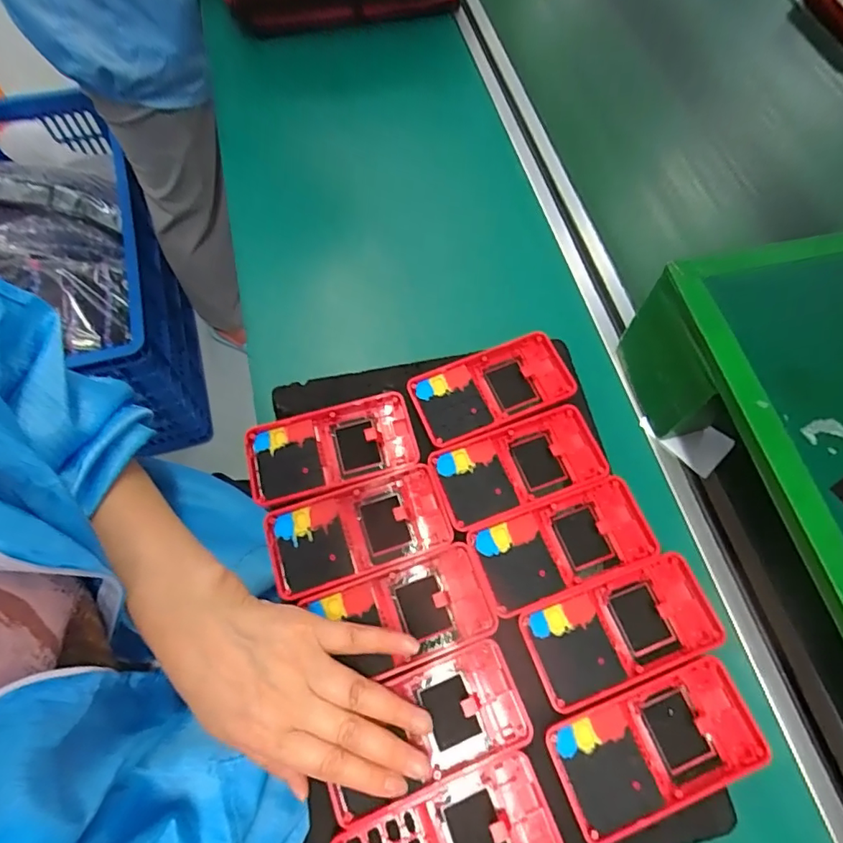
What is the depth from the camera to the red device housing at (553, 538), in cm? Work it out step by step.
Opposite edges: (484, 577), (641, 511)
Real size across the view ≈ 11.7 cm
Size in pixels = √((641 − 484)² + (577 − 511)²) = 170 px
Focal length ≈ 510 px
Depth = focal length × real size ÷ size in pixels = 510 × 11.7 ÷ 170 = 35.1 cm
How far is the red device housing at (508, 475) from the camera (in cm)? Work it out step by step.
Opposite edges: (442, 495), (593, 435)
Real size across the view ≈ 12.0 cm
Size in pixels = √((593 − 442)² + (495 − 435)²) = 162 px
Depth = focal length × real size ÷ size in pixels = 510 × 12.0 ÷ 162 = 37.8 cm
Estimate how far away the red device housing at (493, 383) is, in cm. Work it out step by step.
Opposite edges: (418, 416), (563, 360)
Real size across the view ≈ 12.1 cm
Size in pixels = √((563 − 418)² + (416 − 360)²) = 155 px
Depth = focal length × real size ÷ size in pixels = 510 × 12.1 ÷ 155 = 39.8 cm
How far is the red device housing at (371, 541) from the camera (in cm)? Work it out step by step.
Opposite edges: (271, 560), (444, 504)
Real size across the view ≈ 12.6 cm
Size in pixels = √((444 − 271)² + (560 − 504)²) = 182 px
Depth = focal length × real size ÷ size in pixels = 510 × 12.6 ÷ 182 = 35.3 cm
